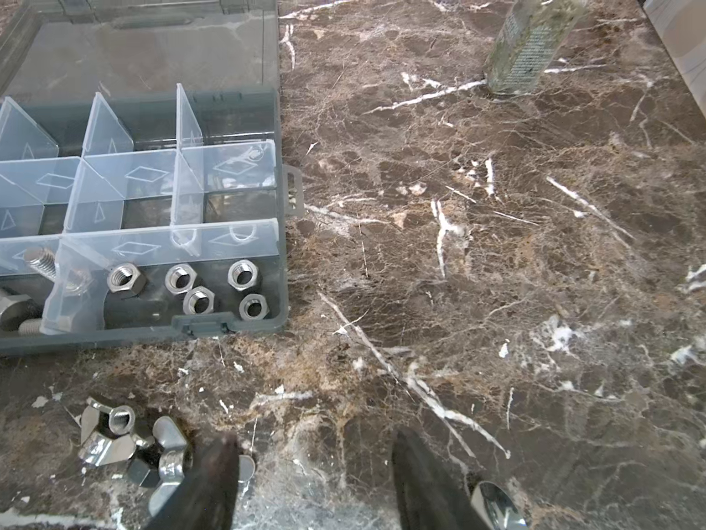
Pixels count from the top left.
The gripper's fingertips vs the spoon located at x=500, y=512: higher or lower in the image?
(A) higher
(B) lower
(A) higher
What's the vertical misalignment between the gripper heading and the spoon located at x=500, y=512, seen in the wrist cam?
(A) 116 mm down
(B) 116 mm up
(A) 116 mm down
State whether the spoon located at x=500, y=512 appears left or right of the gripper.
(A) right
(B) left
(A) right
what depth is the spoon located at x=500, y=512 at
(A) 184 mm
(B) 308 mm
(A) 184 mm
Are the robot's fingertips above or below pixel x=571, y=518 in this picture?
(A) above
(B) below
(A) above
